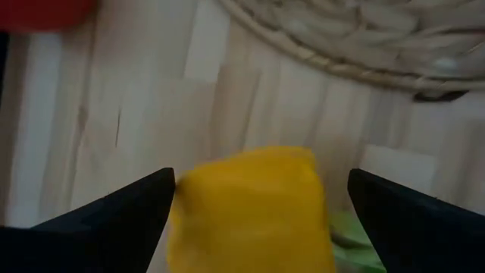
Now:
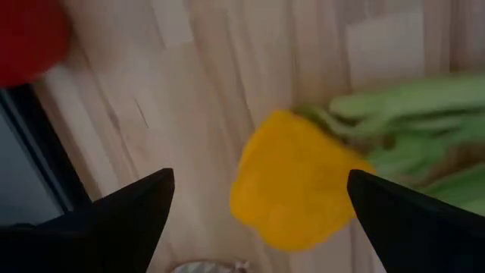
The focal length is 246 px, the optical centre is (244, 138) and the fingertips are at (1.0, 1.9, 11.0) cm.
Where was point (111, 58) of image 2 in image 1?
[120, 56]
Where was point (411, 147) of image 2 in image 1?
out of view
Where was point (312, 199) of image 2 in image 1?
out of view
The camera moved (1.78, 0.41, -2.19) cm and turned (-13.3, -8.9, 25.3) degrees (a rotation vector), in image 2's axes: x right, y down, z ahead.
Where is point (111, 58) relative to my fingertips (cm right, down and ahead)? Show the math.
Match in image 1: (120, 56)
Lens distortion: small
Without the rotation = (120, 56) rotated by (13.3, 8.9, -25.3) degrees = (121, 53)
Parallax in x = 121 - 111 = 10 px
Pixels from centre = 121 - 244 = -123 px
Depth = (focal length * move right - pixels from centre * move ahead) / parallax = (246 * 1.78 - (-123) * (-2.19)) / 10 = (437.88 - 269.37) / 10 = 168.51 / 10 = 16.9 cm
Right of the camera = (x - centre x) * depth / focal length = (111 - 244) * 16.9 / 246 = -9.1 cm
Down from the camera = (y - centre y) * depth / focal length = (58 - 138) * 16.9 / 246 = -5.5 cm
Offset = (right, down, depth) - fingertips = (-9.1, -5.5, 16.9) - (1.0, 1.9, 11.0) = (-10.1, -7.4, 5.9) cm
Between the fingers? no
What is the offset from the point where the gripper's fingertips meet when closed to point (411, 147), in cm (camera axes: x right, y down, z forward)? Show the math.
Match in image 1: out of view, so can't triangulate
Depth: about 14.3 cm
Right of the camera = (x - centre x) * depth / focal length = (411 - 244) * 14.3 / 246 = 9.7 cm
Down from the camera = (y - centre y) * depth / focal length = (147 - 138) * 14.3 / 246 = 0.5 cm
Offset = (right, down, depth) - fingertips = (9.7, 0.5, 14.3) - (1.0, 1.9, 11.0) = (8.7, -1.4, 3.3) cm
Between the fingers? no
